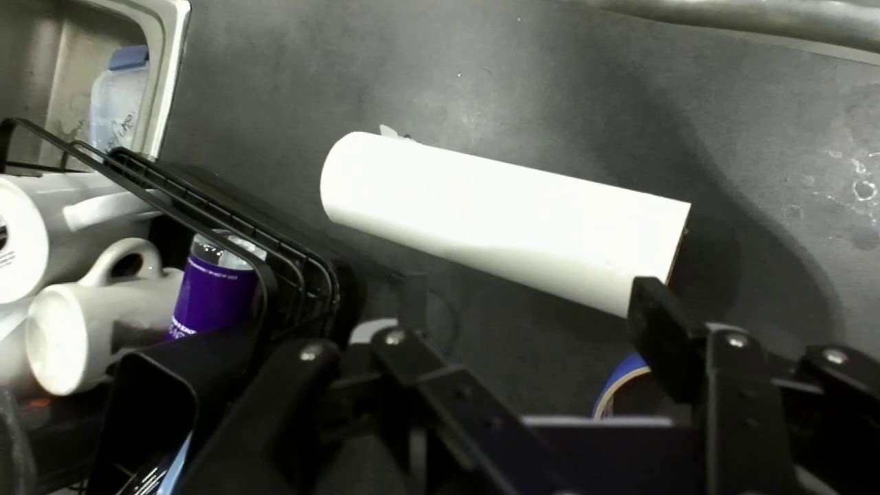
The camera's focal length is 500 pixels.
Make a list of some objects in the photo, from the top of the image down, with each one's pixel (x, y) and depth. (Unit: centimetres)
metal sink: [54, 51]; 78.9 cm
clear plastic bottle: [117, 95]; 70.4 cm
white mug: [53, 227]; 33.2 cm
white paper roll: [586, 243]; 24.5 cm
purple labeled jar: [218, 289]; 33.1 cm
black dish rack: [304, 293]; 32.8 cm
white mug: [75, 331]; 32.1 cm
blue tape roll: [633, 366]; 27.1 cm
black utensil holder: [162, 394]; 28.4 cm

